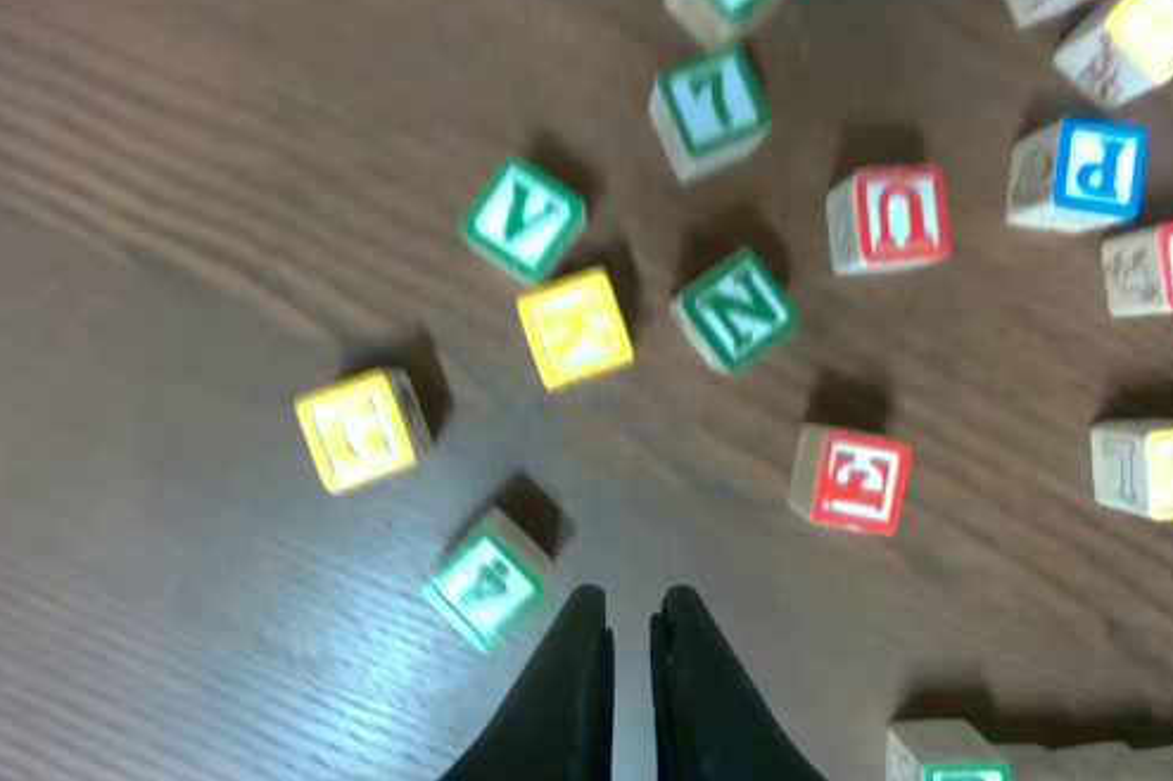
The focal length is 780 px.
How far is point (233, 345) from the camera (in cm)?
26.9
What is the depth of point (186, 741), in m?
0.268
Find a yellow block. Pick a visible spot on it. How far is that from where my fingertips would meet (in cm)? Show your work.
Where the fingertips would meet: at (617, 630), depth ≈ 9.5 cm
Yellow block: at (568, 309), depth ≈ 24.4 cm
Ahead = object depth - fingertip depth = 24.4 - 9.5 = 14.9 cm
Right of the fingertips ≈ -1.7 cm
Down from the fingertips ≈ -4.9 cm
Distance = √(ahead² + right² + down²) = √(14.9² + (-1.7)² + (-4.9)²) = 15.8 cm
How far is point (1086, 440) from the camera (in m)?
0.284
